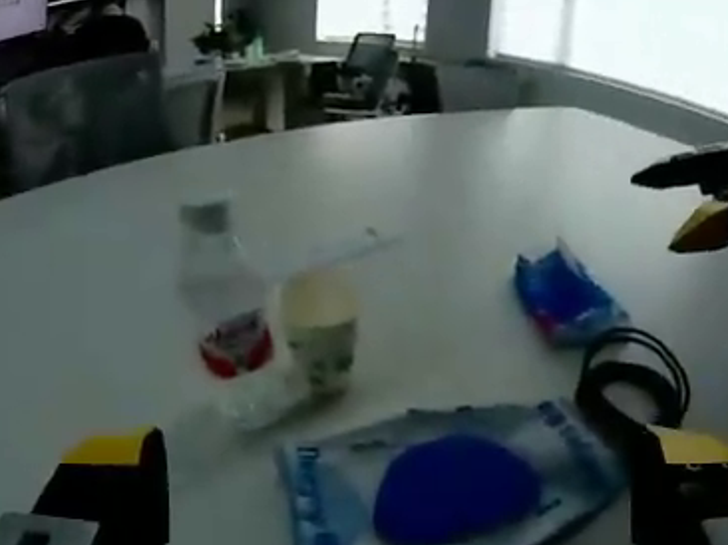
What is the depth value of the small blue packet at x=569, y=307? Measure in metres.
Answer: 0.397 m
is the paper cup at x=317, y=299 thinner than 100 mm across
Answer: Yes
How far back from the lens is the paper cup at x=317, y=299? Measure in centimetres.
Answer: 29.2 cm
